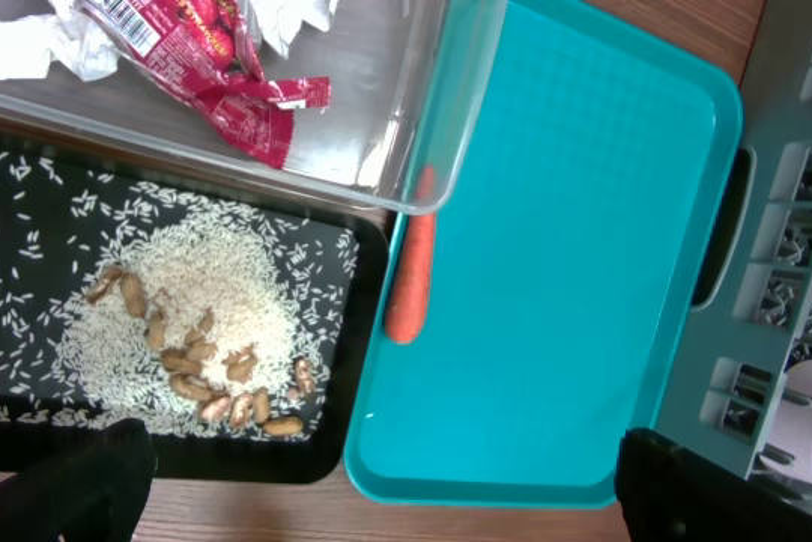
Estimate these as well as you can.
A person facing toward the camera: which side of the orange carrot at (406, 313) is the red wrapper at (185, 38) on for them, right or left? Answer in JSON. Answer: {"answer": "right"}
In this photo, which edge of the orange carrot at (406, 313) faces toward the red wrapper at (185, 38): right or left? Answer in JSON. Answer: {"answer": "left"}
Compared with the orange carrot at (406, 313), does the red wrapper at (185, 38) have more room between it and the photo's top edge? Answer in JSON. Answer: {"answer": "no"}
